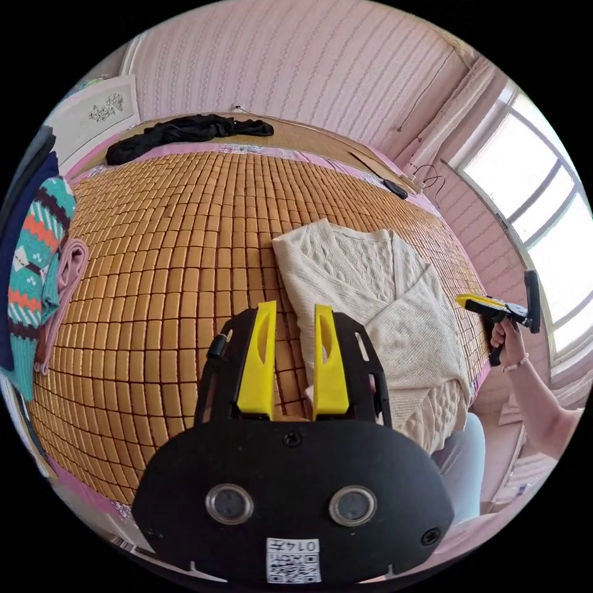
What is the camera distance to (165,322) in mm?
188

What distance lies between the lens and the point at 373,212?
1.595ft

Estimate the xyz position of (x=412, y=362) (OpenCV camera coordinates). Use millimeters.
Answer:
(216, 113, 276)

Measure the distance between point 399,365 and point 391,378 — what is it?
32 millimetres

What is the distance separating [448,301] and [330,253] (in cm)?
44.3

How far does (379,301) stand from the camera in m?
0.32

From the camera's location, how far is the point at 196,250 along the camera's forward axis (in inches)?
9.62

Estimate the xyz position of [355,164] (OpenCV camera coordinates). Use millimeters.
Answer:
(295, -723, 708)

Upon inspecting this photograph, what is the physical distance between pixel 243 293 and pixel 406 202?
89.7 cm

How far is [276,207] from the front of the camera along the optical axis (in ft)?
1.15

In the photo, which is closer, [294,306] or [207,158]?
[294,306]

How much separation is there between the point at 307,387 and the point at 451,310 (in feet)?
1.63

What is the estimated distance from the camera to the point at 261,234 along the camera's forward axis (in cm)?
30.3

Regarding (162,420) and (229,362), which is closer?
(229,362)

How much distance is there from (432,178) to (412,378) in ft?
6.72

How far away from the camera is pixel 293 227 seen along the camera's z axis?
33.9cm

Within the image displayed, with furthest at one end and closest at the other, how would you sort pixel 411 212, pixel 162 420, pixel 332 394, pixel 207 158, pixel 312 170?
pixel 411 212 > pixel 312 170 > pixel 207 158 > pixel 162 420 > pixel 332 394

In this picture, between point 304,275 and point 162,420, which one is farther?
point 304,275

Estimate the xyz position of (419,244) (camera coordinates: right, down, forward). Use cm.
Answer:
(43.9, -21.1, 52.1)

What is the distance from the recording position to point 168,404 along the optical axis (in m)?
0.15

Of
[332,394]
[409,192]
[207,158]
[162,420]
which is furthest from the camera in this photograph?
[409,192]

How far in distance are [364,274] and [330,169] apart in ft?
1.65

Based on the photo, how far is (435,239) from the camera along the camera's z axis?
24.39 inches
